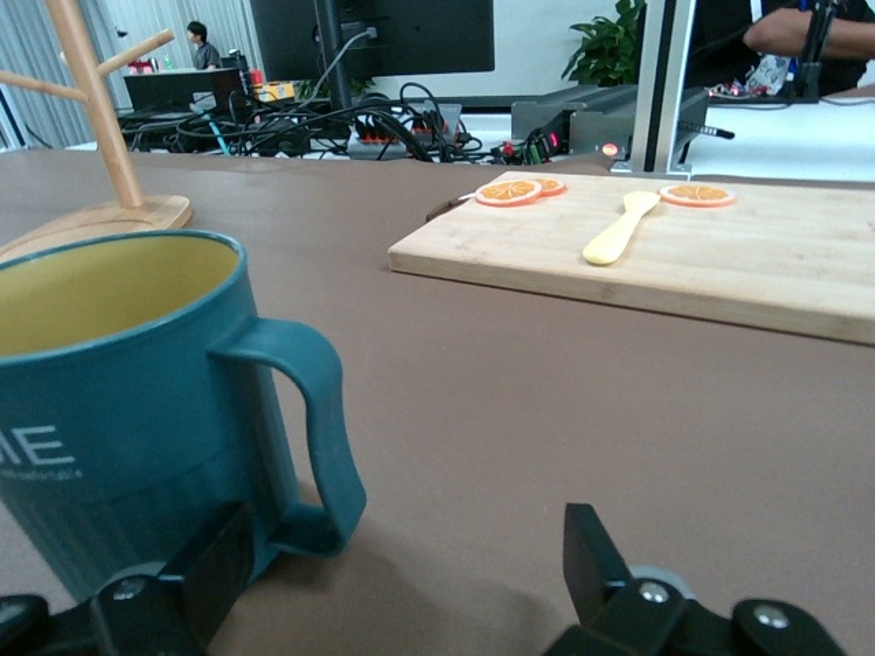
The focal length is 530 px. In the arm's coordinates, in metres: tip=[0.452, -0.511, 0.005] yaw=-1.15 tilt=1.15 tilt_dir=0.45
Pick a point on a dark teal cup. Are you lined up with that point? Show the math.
Dark teal cup: pixel (141, 420)
Where the gripper would land if lowered straight down: (413, 563)
Error right in the picture ≈ -0.055 m
Error up in the picture ≈ -0.017 m, ignoring height (the point only appears above the landing spot because of the viewpoint)
Picture right, in the arm's axes = (cos(yaw), sin(yaw)) = (cos(-1.15), sin(-1.15)) = (0.408, -0.913)
Picture up, in the arm's axes = (-sin(yaw), cos(yaw)) = (0.913, 0.408)
Move = error right × picture right + error up × picture up = -0.055 × (0.408, -0.913) + (-0.017) × (0.913, 0.408) = (-0.038, 0.043) m
Target = tip + move = (0.452, -0.511) + (-0.038, 0.043) = (0.414, -0.468) m
Length of the move = √((-0.038)² + 0.043²) = 0.057 m
Lined up (within 0.02 m)? 0.057 ≥ 0.02, so no
